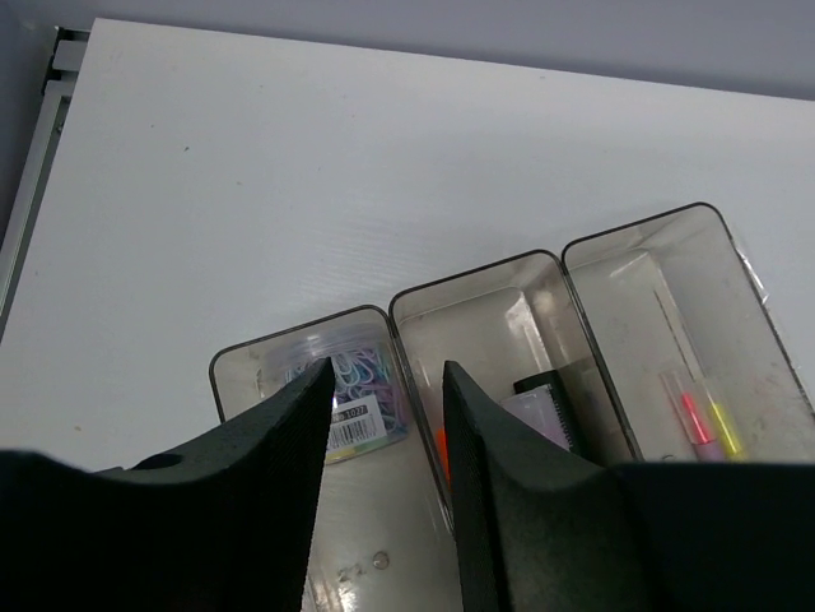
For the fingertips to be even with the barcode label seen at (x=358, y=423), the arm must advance 1.1 cm.
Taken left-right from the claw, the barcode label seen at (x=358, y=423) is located 1.3 cm left.
